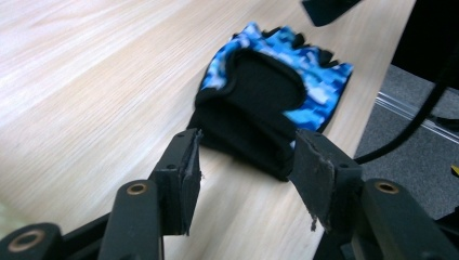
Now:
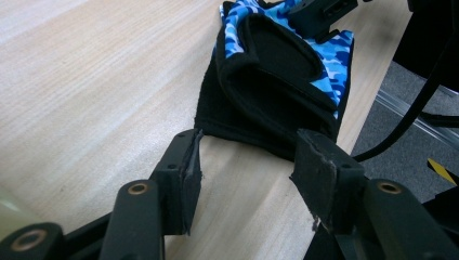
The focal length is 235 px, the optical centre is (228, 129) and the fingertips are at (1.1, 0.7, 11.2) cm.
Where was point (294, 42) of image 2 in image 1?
[283, 71]
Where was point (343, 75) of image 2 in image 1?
[332, 103]
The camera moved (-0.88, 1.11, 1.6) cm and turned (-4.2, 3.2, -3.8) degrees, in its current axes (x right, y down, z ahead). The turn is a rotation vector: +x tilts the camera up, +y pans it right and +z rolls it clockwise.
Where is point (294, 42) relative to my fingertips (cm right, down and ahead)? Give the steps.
In image 1: (283, 71)
Lens distortion: small
Without the rotation = (283, 71) rotated by (4.2, -3.2, 3.8) degrees = (275, 57)
Parallax in x = 275 − 294 = -19 px
Pixels from centre = 275 − 228 = 47 px
Depth = (focal length × move right − pixels from centre × move ahead) ÷ parallax = (235 × (-0.88) − 47 × 1.6) ÷ (-19) = (-206.8 − 75.2) ÷ (-19) = -282 ÷ (-19) = 14.8 cm
Right of the camera = (x − centre x) × depth ÷ focal length = (294 − 228) × 14.8 ÷ 235 = 4.2 cm
Down from the camera = (y − centre y) × depth ÷ focal length = (42 − 129) × 14.8 ÷ 235 = -5.5 cm
Offset = (right, down, depth) − fingertips = (4.2, -5.5, 14.8) − (1.1, 0.7, 11.2) = (3.1, -6.2, 3.6) cm
Between the fingers? no
